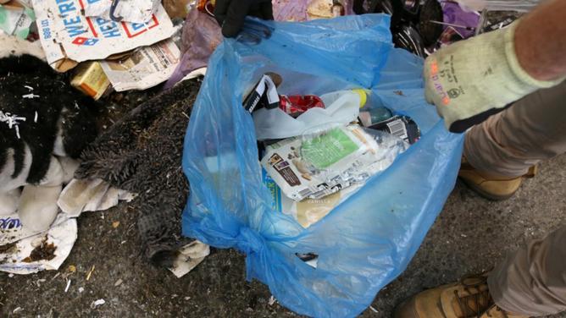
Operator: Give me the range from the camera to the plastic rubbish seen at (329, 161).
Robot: 99.6 cm.
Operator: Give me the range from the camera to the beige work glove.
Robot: 79.4 cm.
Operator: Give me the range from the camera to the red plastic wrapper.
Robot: 105.0 cm.
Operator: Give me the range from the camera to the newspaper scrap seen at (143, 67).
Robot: 124.2 cm.
